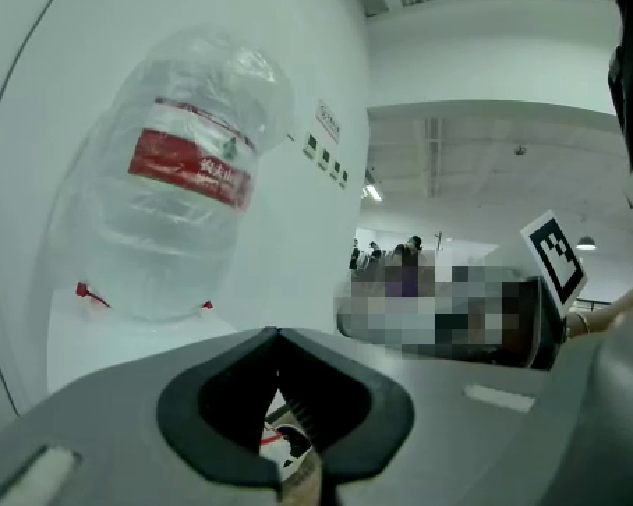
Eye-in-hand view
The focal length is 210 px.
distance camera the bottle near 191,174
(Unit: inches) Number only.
7.6

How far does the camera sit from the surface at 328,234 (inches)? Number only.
44.3

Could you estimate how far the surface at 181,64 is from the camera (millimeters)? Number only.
159

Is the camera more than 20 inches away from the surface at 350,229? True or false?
true

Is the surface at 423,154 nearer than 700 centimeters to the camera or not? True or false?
true

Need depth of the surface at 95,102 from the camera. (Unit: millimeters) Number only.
183

